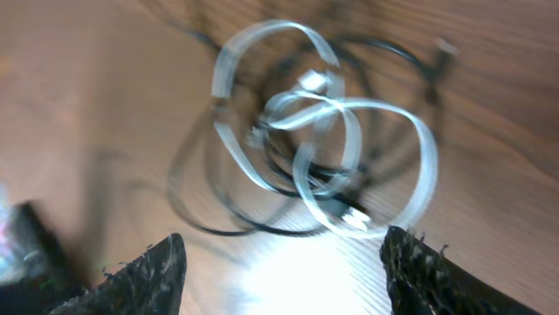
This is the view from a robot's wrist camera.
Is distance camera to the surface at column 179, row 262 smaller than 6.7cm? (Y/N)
N
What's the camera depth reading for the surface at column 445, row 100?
20.9cm
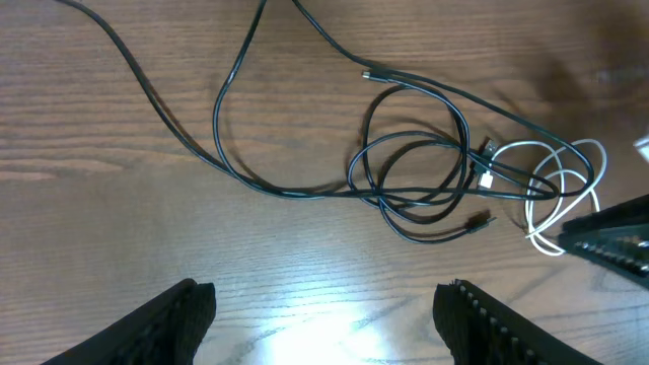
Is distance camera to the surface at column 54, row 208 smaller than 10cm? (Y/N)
N
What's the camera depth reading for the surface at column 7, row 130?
30.6cm
